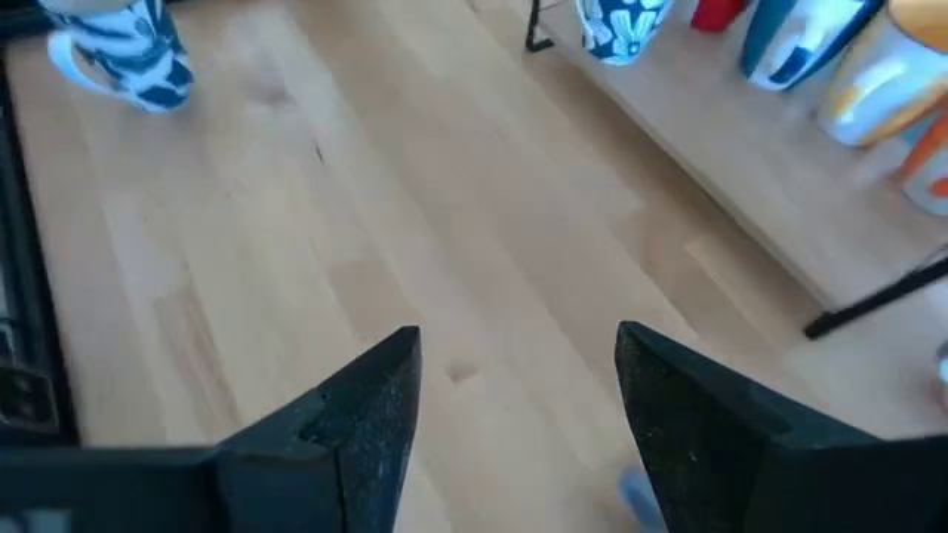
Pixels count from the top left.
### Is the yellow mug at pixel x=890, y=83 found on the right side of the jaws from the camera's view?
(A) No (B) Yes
(B) Yes

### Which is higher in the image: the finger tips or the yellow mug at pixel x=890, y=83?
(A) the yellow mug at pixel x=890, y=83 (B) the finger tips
(A) the yellow mug at pixel x=890, y=83

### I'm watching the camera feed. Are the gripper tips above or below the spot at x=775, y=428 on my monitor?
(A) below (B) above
(B) above

